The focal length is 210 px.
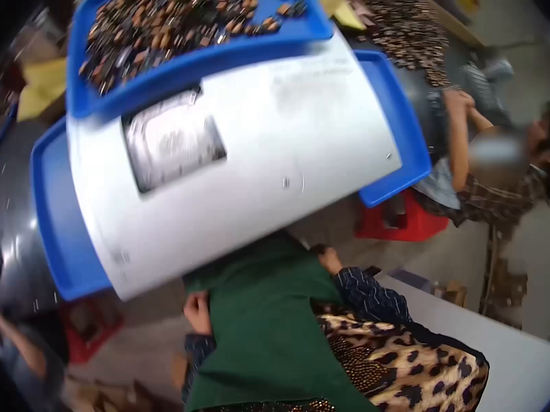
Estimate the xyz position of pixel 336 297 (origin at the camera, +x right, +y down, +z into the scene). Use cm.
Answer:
(11.5, 17.2, 35.8)

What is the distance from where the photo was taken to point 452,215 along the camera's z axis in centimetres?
54.9

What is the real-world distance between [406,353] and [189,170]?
257mm

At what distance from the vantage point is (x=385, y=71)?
38.3 centimetres

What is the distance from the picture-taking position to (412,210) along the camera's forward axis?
2.464 ft

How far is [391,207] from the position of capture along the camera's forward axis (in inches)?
60.32

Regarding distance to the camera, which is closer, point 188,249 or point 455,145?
point 188,249

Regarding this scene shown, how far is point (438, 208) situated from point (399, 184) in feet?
1.326

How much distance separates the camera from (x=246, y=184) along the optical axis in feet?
0.660

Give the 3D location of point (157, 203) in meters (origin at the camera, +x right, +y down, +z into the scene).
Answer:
(-0.114, -0.003, 0.181)

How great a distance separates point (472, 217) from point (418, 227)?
0.289m

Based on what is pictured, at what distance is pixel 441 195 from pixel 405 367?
0.685 m

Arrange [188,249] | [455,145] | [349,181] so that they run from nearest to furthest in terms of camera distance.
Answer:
1. [188,249]
2. [349,181]
3. [455,145]

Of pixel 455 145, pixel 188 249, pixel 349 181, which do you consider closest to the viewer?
pixel 188 249

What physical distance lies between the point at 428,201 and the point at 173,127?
812 mm

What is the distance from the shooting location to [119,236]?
0.168m

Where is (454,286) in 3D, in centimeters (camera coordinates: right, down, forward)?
(156.8, 70.3, 123.3)

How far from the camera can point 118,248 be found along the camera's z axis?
167 millimetres

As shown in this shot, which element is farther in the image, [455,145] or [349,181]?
[455,145]

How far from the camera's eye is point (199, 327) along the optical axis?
0.360 metres

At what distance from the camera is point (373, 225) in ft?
3.106

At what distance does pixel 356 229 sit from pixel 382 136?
103.0 cm
